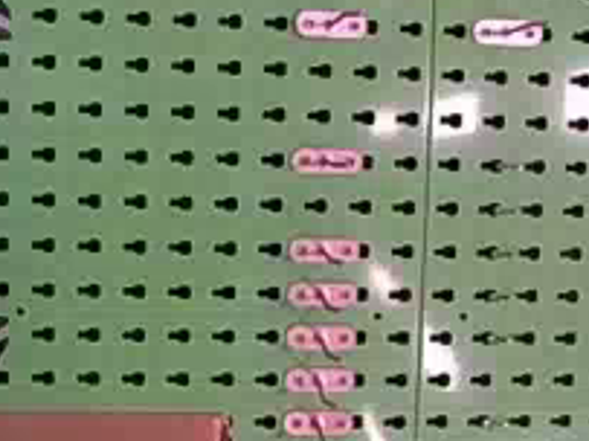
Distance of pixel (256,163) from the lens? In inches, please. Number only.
30.4
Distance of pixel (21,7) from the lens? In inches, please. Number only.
28.5
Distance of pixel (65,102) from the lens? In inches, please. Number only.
29.3
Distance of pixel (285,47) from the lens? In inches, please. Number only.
29.7
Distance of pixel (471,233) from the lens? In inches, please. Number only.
31.8
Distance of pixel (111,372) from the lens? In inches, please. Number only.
31.3
